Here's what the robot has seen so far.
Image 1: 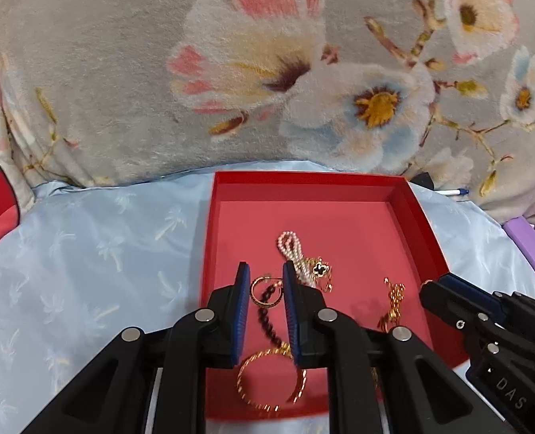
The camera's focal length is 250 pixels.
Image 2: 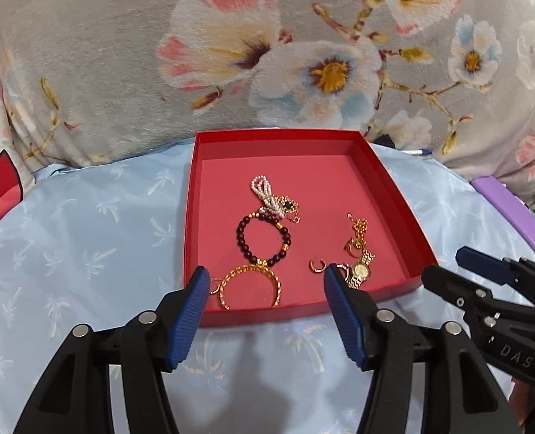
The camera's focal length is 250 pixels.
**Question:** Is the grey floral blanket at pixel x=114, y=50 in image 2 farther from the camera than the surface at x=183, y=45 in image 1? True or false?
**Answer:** true

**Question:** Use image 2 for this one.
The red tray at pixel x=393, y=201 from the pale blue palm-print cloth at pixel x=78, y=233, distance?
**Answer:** 0.406 meters

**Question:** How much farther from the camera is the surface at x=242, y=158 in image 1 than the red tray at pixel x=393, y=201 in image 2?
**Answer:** 0.070 meters

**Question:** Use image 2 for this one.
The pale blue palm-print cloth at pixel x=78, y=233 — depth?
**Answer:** 0.249 meters

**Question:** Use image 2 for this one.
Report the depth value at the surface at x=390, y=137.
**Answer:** 0.437 meters

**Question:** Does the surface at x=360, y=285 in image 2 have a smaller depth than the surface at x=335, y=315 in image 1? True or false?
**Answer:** false

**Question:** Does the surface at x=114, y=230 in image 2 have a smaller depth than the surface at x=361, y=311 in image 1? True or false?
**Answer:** false

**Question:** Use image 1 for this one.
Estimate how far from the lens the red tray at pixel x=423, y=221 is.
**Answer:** 0.245 meters

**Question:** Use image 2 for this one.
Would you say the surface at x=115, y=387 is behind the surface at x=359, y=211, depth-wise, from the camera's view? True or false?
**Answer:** false

